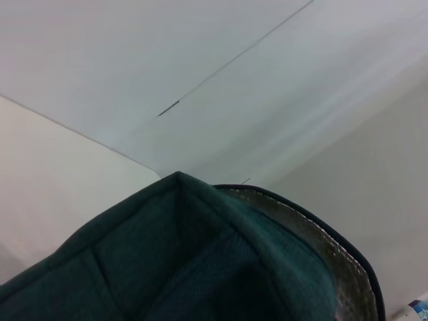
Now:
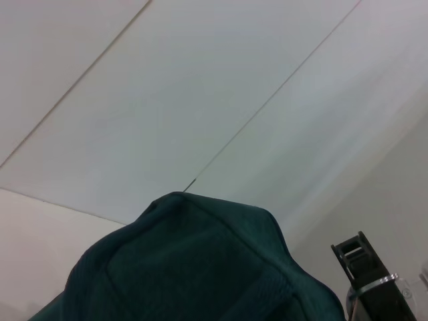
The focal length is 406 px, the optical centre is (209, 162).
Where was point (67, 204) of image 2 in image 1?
[14, 97]
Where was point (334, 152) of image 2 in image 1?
[328, 102]
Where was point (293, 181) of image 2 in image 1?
[279, 125]
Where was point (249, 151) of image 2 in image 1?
[245, 80]
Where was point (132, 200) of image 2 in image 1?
[99, 110]
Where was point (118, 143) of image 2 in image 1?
[92, 30]
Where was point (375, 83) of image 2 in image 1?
[395, 33]
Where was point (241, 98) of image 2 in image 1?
[255, 10]
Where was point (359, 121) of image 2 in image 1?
[364, 73]
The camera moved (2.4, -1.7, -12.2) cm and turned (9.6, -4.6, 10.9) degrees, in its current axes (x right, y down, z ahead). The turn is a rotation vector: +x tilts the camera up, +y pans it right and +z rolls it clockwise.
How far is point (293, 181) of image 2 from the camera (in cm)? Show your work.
Same point in image 1: (279, 125)
Lens distortion: small
With the camera's turn undone = (279, 125) rotated by (-9.6, 4.6, -10.9) degrees = (311, 177)
Shift in x = 311 − 293 = 18 px
Pixels from centre = 311 − 209 = 102 px
Depth = (focal length × move right − pixels from centre × move ahead) / shift = (406 × 2.4 − 102 × (-12.2)) / 18 = (974.4 − (-1244.4)) / 18 = 2218.8 / 18 = 123.3 cm
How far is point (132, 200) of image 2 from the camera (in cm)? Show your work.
Same point in image 1: (99, 110)
Lens distortion: small
With the camera's turn undone = (99, 110) rotated by (-9.6, 4.6, -10.9) degrees = (132, 196)
Shift in y = 196 − 200 = -4 px, too small to triangulate
Depth ≈ 73.2 cm
